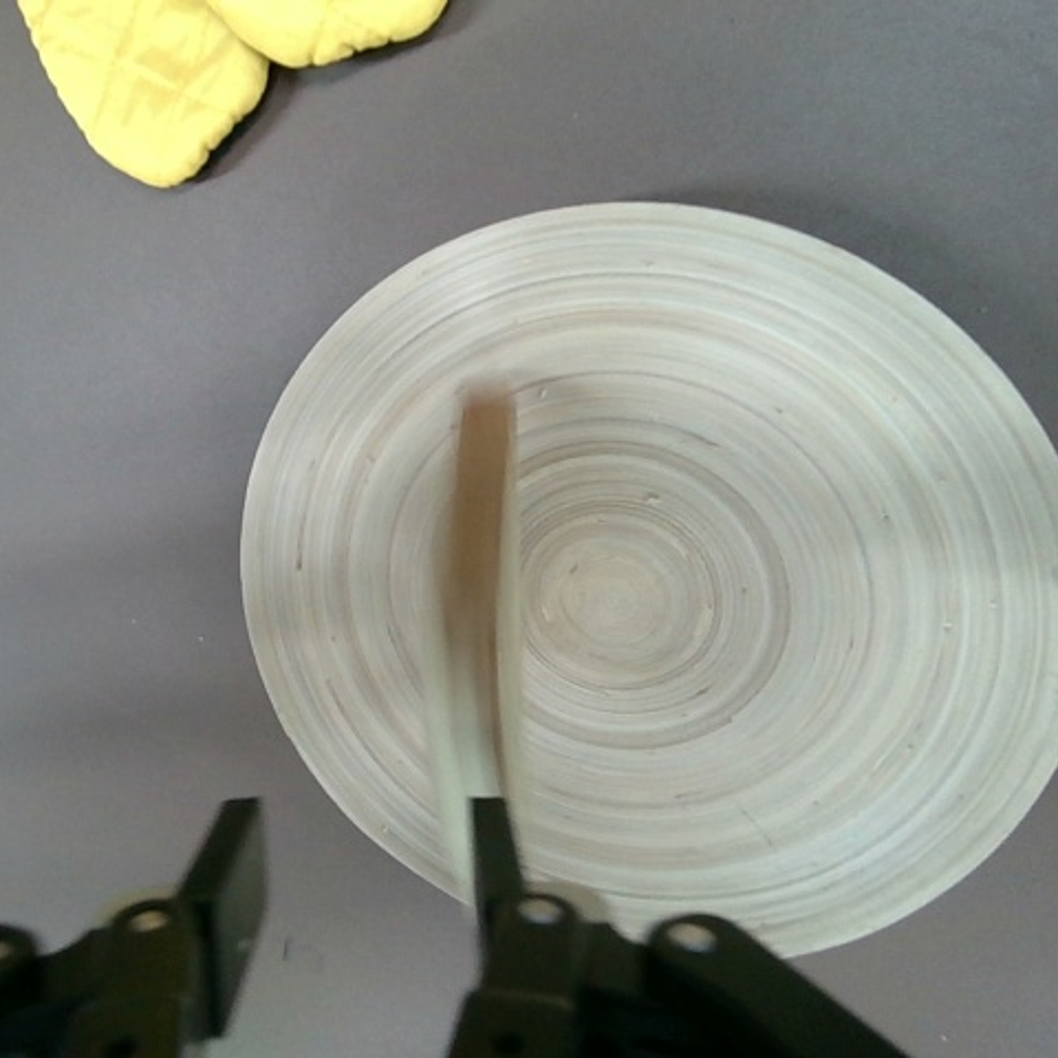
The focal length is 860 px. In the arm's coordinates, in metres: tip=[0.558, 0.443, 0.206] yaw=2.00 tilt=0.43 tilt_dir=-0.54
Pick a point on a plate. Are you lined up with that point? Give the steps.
Plate: at (807, 578)
Spot straight below the gripper: (558, 525)
Error right in the picture ≈ 0.091 m
Error up in the picture ≈ -0.009 m
Picture right, in the arm's axes = (cos(yaw), sin(yaw)) = (cos(2.00), sin(2.00)) = (-0.416, 0.909)
Picture up, in the arm's axes = (-sin(yaw), cos(yaw)) = (-0.909, -0.416)
Move = error right × picture right + error up × picture up = 0.091 × (-0.416, 0.909) + (-0.009) × (-0.909, -0.416) = (-0.030, 0.086) m
Target = tip + move = (0.558, 0.443) + (-0.030, 0.086) = (0.528, 0.529) m
Length of the move = √((-0.030)² + 0.086²) = 0.091 m
Lined up (within 0.02 m)? 0.091 ≥ 0.02, so no
